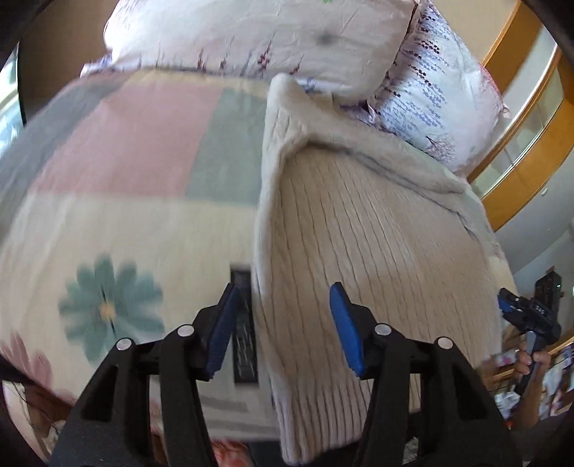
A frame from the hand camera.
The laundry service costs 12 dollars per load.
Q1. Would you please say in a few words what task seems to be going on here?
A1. Handling or folding a cloth garment

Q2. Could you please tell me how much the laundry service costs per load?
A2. 12 dollars

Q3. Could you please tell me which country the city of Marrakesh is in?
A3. Morocco

Q4. What is the depth value of pixel (204, 189)? Give it in centimeters. Tell me briefly.
A4. Around 16.0 cm.

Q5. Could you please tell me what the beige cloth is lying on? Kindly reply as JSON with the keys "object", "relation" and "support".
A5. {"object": "beige cloth", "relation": "on", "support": "bed"}

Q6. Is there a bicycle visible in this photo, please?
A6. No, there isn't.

Q7. Depth reading at the patchwork floral bedspread at (118, 201)? Give it in centimeters. Tell me briefly.
A7. Maybe 12.7 cm.

